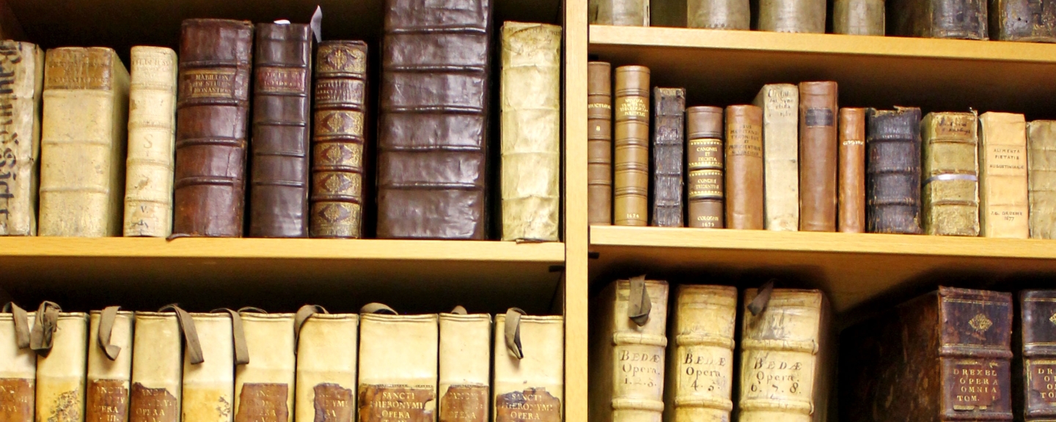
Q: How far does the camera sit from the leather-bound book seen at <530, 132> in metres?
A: 2.65m or so.
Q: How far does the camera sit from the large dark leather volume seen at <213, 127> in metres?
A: 2.63m or so.
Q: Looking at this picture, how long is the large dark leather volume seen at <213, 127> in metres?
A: Maybe 0.35m.
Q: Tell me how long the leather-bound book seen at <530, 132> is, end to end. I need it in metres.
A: I'd guess 0.35m.
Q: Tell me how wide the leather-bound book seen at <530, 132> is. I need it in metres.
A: Just about 0.09m.
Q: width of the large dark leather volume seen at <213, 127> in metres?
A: That'd be about 0.11m.
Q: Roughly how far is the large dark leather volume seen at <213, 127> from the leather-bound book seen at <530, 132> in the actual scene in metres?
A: The distance is about 0.51m.
